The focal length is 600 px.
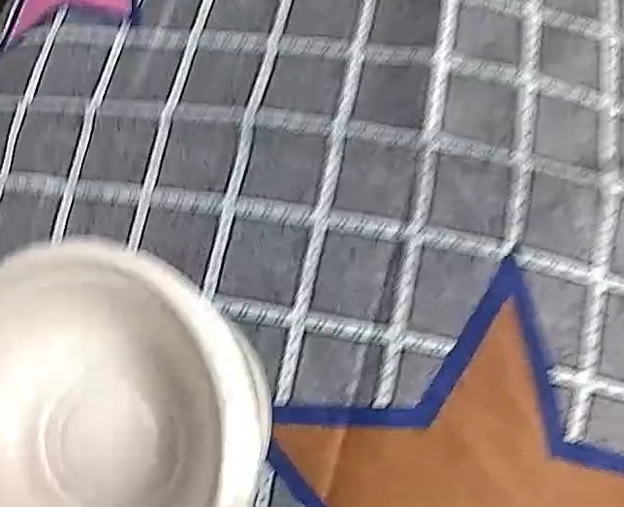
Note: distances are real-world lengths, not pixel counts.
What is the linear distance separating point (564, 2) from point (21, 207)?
26.9cm

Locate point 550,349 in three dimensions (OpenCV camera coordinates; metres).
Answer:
(0.090, 0.033, 0.209)

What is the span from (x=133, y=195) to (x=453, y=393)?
15.8cm

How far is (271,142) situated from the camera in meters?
0.248

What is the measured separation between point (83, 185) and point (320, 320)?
127 millimetres

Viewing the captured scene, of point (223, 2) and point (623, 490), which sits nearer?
point (623, 490)

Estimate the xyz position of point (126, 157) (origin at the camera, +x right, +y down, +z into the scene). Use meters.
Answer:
(-0.083, -0.046, 0.259)

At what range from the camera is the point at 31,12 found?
29.9 cm

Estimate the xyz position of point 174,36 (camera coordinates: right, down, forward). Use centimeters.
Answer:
(-6.4, -10.8, 27.0)

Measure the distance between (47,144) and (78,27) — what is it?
70 mm

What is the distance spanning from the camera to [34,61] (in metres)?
0.287

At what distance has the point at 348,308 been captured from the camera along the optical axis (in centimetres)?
22.7

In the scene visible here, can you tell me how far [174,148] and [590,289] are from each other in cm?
18.1

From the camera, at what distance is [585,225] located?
217 mm

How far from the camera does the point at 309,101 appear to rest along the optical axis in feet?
0.815

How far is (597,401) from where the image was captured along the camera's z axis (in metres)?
0.201

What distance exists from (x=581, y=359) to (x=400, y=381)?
71mm

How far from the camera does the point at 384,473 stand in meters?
0.211

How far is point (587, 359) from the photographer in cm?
20.5

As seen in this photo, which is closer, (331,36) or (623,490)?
(623,490)
